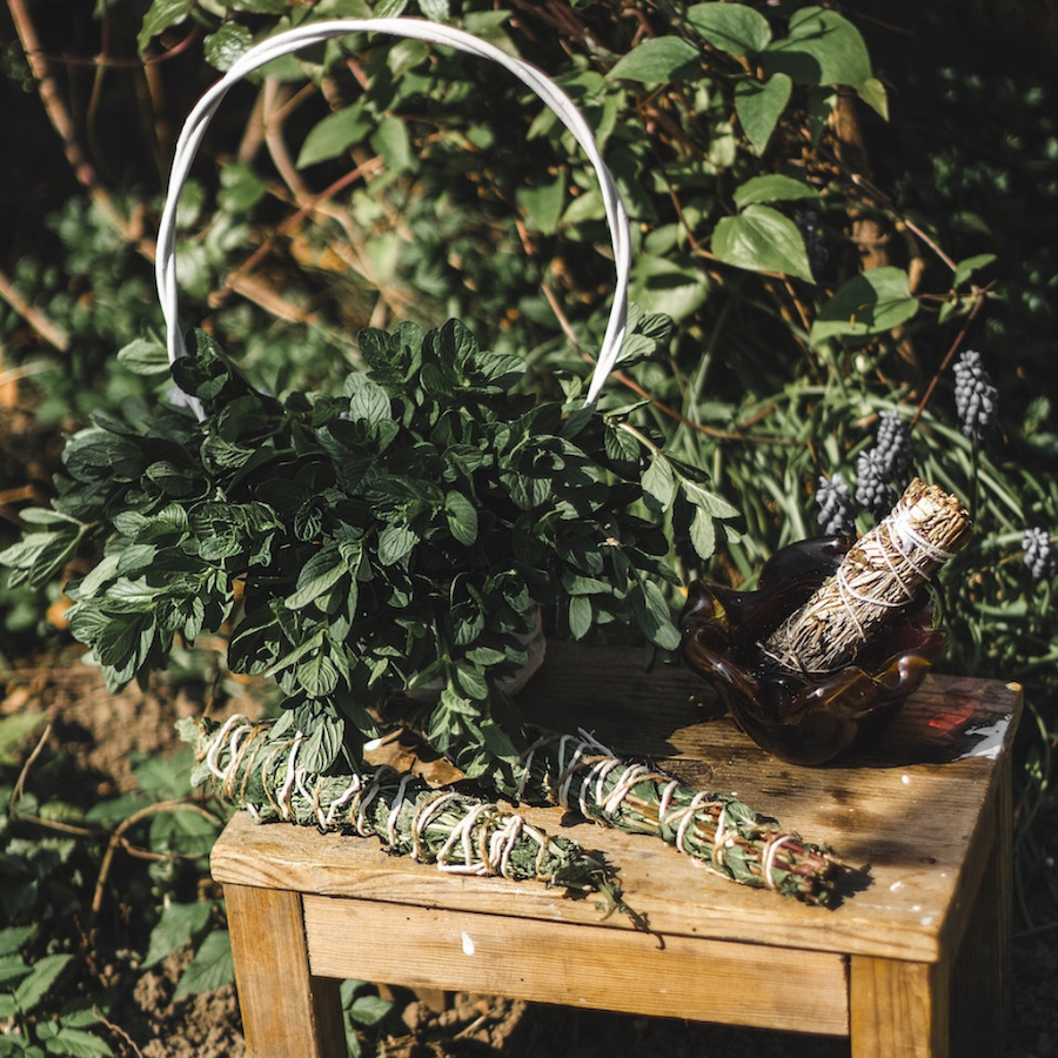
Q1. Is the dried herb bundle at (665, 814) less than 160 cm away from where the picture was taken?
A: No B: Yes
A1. B

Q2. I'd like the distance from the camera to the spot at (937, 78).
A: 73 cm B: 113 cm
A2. B

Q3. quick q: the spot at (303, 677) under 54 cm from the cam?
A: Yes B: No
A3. B

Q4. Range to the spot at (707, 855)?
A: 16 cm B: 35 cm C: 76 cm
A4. C

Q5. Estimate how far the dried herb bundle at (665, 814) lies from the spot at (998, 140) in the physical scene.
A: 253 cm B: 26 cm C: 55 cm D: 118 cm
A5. C

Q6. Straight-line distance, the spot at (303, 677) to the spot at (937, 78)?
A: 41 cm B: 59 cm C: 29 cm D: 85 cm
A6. B

